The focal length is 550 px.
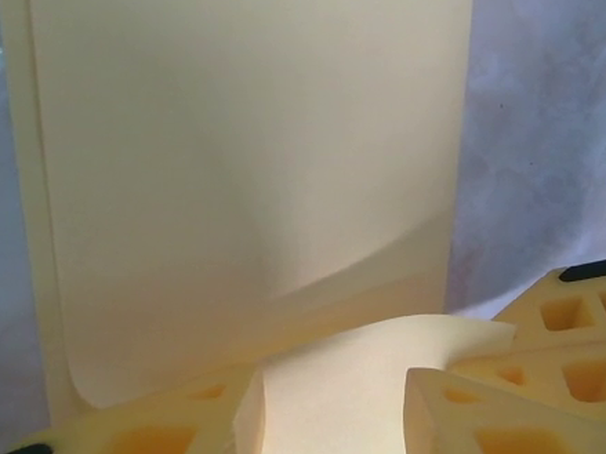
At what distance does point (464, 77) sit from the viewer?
0.128m

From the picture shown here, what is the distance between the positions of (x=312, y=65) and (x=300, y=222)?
3.0 cm

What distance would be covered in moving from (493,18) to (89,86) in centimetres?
9.9

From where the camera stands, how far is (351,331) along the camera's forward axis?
0.125 m

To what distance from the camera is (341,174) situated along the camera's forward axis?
0.361ft

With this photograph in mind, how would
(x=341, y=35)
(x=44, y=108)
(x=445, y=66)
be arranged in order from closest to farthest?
(x=44, y=108), (x=341, y=35), (x=445, y=66)

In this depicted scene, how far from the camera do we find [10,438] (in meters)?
0.082

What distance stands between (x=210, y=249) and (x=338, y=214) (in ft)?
0.099

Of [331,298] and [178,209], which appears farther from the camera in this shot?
[331,298]

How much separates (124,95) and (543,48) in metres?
0.121

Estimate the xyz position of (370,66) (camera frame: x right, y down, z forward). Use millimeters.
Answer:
(14, -32, 107)

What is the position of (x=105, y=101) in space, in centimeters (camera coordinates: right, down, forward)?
(-2.8, -1.8, 7.7)

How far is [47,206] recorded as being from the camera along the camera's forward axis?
0.076 m

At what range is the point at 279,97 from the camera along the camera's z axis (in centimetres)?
9.5

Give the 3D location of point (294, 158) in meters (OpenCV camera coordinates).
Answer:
(-0.001, -0.013, 0.101)

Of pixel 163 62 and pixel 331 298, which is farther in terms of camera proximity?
pixel 331 298

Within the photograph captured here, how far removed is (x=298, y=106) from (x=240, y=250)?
0.028m

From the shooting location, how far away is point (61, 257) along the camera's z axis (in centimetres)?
7.9

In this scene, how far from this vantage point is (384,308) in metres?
0.131

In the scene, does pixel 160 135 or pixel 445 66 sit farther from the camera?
pixel 445 66

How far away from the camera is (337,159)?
108mm

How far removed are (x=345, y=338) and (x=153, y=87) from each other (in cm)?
7.1

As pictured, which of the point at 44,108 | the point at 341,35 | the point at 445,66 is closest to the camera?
the point at 44,108
